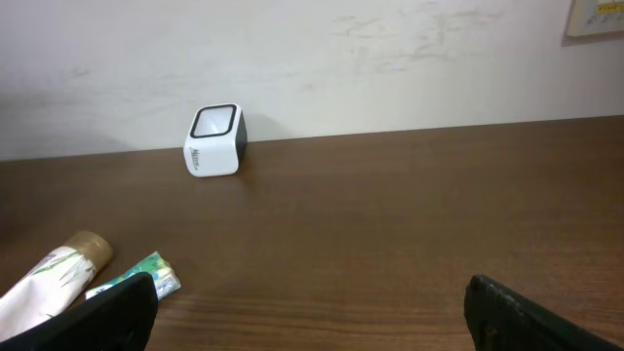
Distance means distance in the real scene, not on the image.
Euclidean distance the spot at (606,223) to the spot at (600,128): 28.7 centimetres.
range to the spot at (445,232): 35.4 centimetres.
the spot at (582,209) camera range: 35.9 centimetres.
